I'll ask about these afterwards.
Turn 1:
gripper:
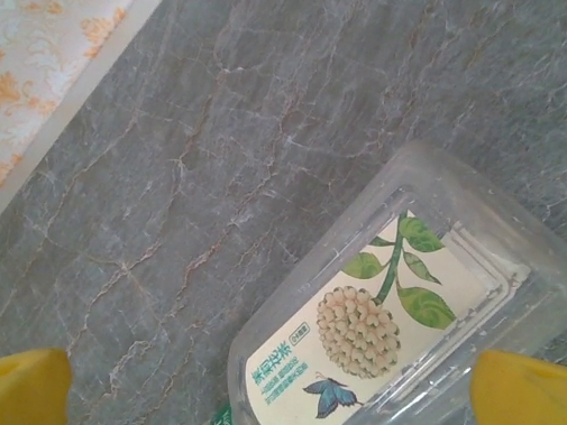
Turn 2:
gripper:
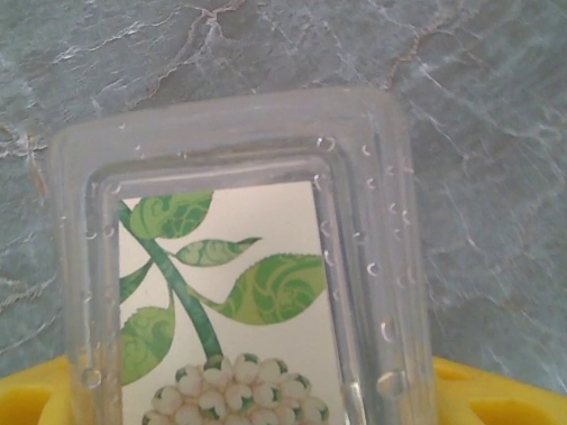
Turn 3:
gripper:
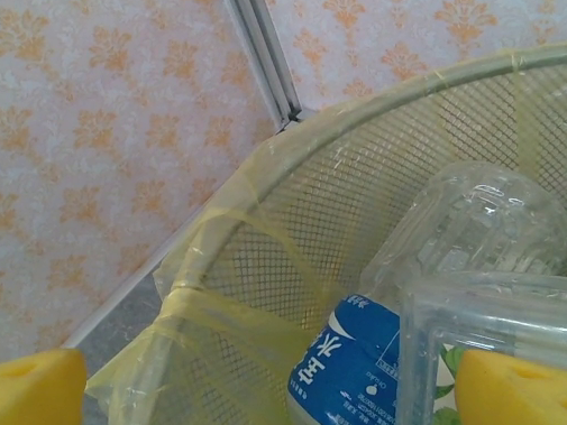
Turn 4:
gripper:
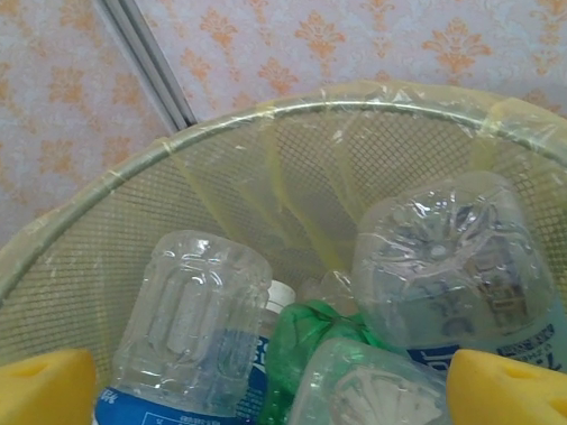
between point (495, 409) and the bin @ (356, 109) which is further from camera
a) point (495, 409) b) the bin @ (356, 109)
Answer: b
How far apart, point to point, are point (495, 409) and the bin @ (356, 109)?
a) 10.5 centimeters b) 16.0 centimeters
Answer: b
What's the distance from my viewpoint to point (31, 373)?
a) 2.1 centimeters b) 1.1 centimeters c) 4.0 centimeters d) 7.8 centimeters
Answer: d
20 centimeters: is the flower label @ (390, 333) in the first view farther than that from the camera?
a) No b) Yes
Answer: a
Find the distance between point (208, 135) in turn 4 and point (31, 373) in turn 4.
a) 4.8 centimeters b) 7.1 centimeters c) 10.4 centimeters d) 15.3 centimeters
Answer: d
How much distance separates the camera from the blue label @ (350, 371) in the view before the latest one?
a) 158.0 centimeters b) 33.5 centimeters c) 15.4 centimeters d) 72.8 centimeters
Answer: c
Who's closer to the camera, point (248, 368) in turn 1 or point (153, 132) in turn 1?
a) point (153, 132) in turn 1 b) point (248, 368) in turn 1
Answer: b
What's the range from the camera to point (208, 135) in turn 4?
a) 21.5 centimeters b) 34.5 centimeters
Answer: a
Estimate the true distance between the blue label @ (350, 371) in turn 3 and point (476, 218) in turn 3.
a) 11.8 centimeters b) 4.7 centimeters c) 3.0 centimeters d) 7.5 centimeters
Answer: d
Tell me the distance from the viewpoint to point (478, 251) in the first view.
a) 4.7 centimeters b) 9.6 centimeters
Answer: b
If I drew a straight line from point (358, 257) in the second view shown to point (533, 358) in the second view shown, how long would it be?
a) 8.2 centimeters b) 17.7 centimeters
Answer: a
